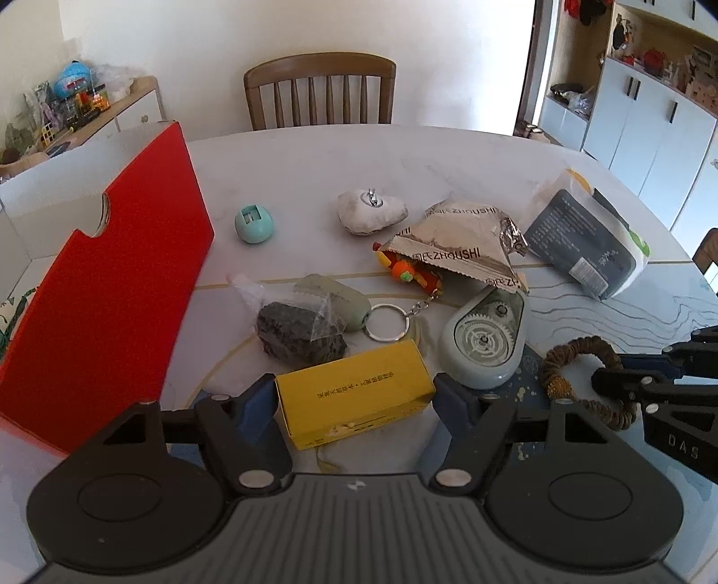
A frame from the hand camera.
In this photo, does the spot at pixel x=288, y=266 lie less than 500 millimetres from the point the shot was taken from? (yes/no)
Yes
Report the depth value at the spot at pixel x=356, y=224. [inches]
Along the camera's viewing axis, the spot at pixel x=356, y=224 is 9.8 inches out.
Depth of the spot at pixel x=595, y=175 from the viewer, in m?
Measured from the camera, the spot at pixel x=595, y=175 is 0.378 metres away.
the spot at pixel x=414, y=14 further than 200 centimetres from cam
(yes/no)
No
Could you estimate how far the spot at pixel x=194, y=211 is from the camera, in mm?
The spot at pixel x=194, y=211 is at a depth of 226 millimetres.
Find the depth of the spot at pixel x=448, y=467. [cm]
The depth of the spot at pixel x=448, y=467 is 6.4 centimetres.
